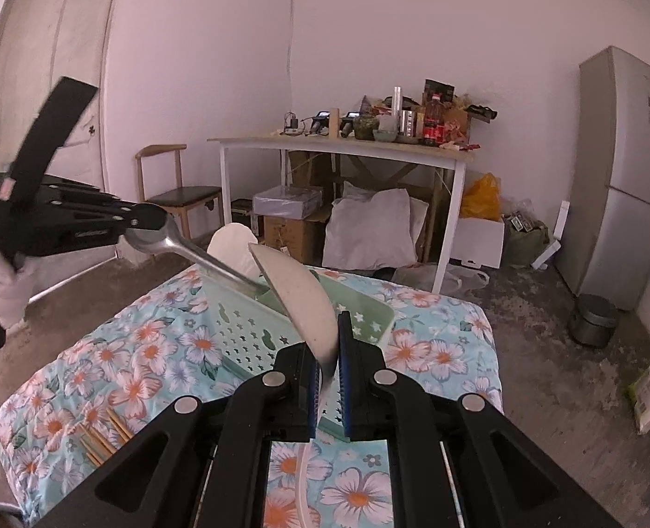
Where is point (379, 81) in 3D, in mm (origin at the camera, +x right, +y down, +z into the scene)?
(431, -1447, 1911)

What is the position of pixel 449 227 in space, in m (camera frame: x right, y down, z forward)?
(0.436, -0.124, 0.927)

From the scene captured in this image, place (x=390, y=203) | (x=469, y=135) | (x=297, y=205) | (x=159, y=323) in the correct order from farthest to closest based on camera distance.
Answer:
(x=469, y=135), (x=390, y=203), (x=297, y=205), (x=159, y=323)

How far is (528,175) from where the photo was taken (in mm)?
1626

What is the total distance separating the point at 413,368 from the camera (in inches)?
12.39

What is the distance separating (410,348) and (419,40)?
7.592 feet

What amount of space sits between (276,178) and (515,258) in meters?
2.11

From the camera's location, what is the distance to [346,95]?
2.09 m

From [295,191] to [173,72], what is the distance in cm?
120.9

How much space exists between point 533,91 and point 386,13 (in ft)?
4.36

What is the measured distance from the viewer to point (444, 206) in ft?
5.51

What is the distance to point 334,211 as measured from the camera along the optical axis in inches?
57.03

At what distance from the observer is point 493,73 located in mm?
1464

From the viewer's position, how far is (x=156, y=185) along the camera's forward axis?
1.53 metres

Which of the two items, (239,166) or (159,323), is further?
(239,166)

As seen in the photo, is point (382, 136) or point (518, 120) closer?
point (382, 136)

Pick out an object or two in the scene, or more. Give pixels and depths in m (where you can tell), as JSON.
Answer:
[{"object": "small metal pot", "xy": [594, 319]}, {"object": "white-legged desk", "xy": [344, 150], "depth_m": 1.004}, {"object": "grey fridge", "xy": [621, 169]}, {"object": "caddy", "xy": [237, 331], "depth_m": 0.265}, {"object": "wooden chair", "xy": [181, 187], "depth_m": 1.620}]

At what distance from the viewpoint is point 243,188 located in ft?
7.30
